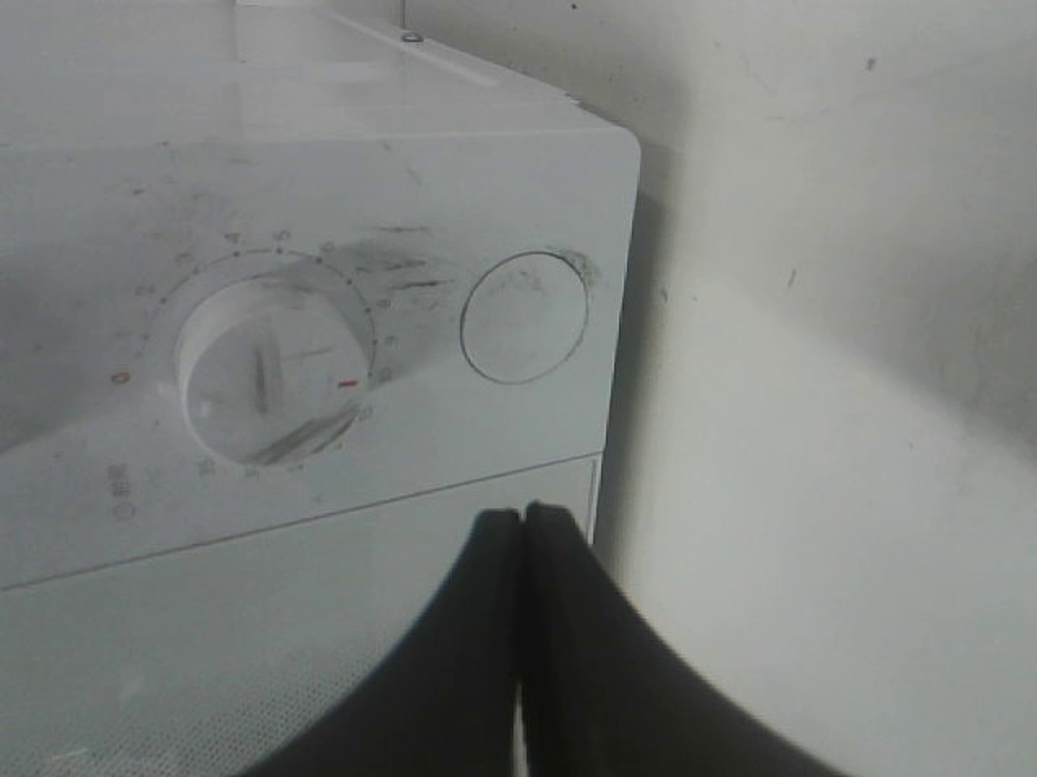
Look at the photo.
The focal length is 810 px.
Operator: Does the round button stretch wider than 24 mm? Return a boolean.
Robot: true
